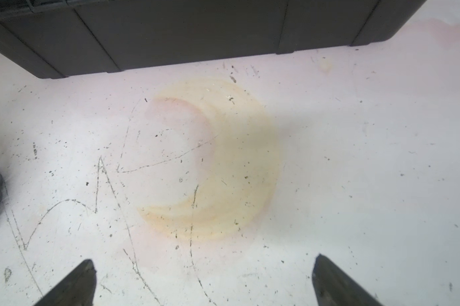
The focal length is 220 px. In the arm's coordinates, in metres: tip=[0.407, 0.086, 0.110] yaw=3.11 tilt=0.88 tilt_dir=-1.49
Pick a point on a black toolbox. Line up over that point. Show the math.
Black toolbox: at (76, 11)
Spot straight below the gripper: (217, 259)
Error right in the picture ≈ -0.099 m
Error up in the picture ≈ 0.165 m
Picture right, in the arm's axes = (cos(yaw), sin(yaw)) = (cos(3.11), sin(3.11)) = (-1.000, 0.032)
Picture up, in the arm's axes = (-sin(yaw), cos(yaw)) = (-0.032, -1.000)
Move = error right × picture right + error up × picture up = -0.099 × (-1.000, 0.032) + 0.165 × (-0.032, -1.000) = (0.094, -0.168) m
Goal = tip + move = (0.407, 0.086) + (0.094, -0.168) = (0.501, -0.082) m
Distance to move = √(0.094² + (-0.168)²) = 0.193 m
Lined up before the move (within 0.02 m)? 0.193 ≥ 0.02, so no
